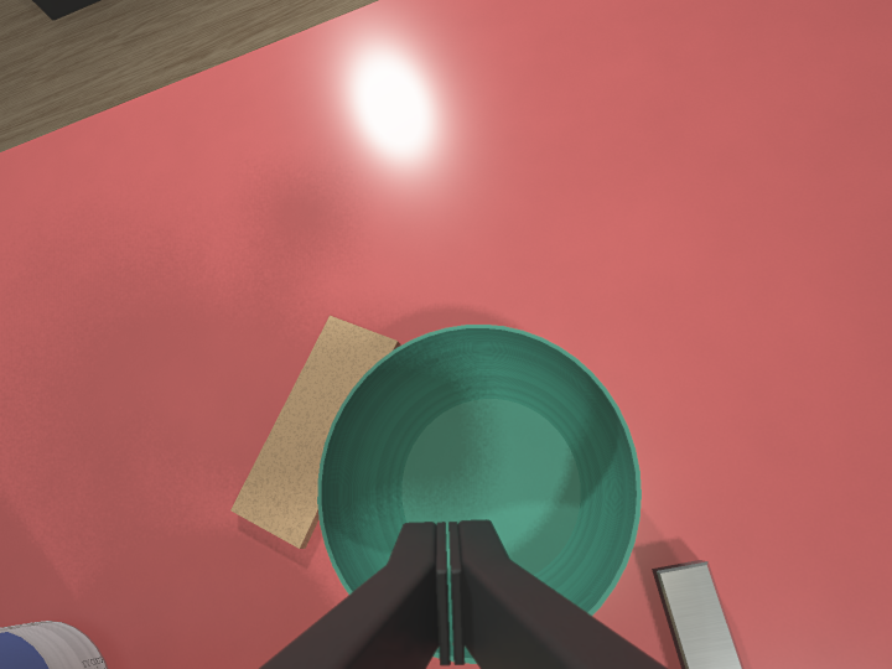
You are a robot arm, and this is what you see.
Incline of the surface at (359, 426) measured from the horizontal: 75 degrees
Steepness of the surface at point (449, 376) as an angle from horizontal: 61 degrees
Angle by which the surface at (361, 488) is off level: 65 degrees
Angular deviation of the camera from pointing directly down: 23 degrees
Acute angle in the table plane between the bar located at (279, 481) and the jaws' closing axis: 64 degrees
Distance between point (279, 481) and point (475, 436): 8 centimetres
